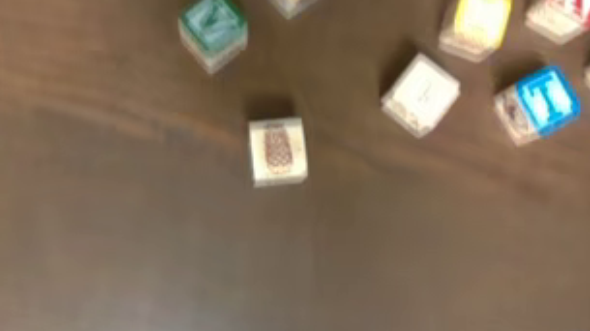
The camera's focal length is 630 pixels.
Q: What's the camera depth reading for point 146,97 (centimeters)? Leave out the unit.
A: 37.9
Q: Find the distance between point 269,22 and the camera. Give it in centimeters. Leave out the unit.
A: 39.4
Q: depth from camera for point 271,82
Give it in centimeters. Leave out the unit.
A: 38.9
